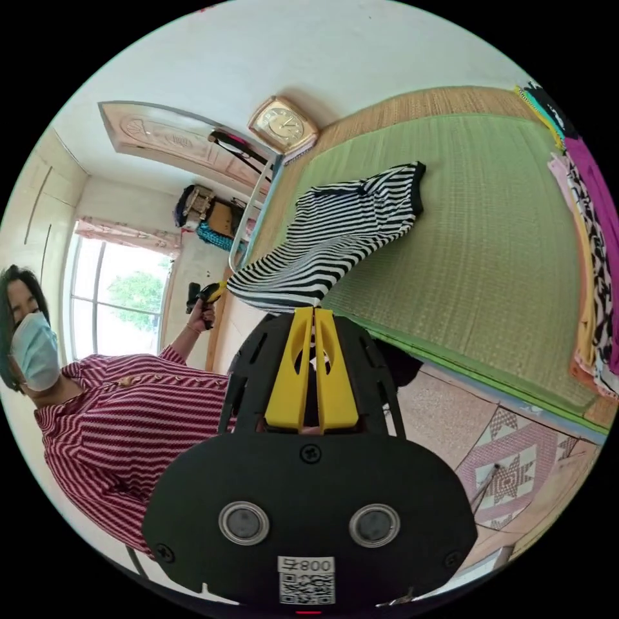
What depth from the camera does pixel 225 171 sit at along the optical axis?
1.621 m

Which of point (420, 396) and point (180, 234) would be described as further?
point (180, 234)

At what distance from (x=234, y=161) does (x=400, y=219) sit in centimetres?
196.5

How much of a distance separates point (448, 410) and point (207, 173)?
317.1 cm

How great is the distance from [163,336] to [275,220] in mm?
3555

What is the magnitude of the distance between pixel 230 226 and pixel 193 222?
57.1cm

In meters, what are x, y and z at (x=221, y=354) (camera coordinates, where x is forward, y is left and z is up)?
(3.465, 1.902, -0.834)

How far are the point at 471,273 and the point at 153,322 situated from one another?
4380 millimetres

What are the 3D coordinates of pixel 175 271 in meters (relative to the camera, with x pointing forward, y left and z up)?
(2.695, 2.490, 0.781)

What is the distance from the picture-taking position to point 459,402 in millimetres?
664

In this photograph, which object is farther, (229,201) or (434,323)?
(229,201)

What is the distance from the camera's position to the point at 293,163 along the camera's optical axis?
0.994 meters

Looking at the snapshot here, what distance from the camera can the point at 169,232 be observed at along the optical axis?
236.7 cm

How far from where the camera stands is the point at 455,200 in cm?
31.3

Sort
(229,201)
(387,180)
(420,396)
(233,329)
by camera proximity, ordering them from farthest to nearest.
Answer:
(233,329)
(229,201)
(420,396)
(387,180)

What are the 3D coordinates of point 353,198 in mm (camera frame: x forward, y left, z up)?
(557, -150, 415)

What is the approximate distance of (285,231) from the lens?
2.901 feet

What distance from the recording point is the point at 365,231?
1.676ft

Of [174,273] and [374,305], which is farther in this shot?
[174,273]

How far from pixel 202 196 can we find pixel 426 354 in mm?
2915

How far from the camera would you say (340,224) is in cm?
59.6

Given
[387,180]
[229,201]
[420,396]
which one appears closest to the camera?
[387,180]

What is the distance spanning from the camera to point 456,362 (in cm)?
28.3
